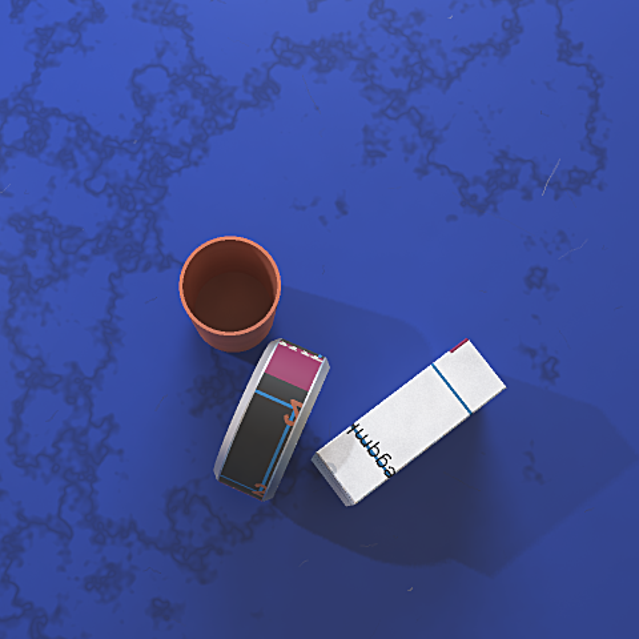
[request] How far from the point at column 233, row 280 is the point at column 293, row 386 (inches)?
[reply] 4.3
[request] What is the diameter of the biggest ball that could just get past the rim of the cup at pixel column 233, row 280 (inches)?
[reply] 2.0
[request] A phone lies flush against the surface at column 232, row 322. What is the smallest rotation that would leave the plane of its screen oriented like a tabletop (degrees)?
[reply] 0
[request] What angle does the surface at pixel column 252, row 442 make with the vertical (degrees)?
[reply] 64
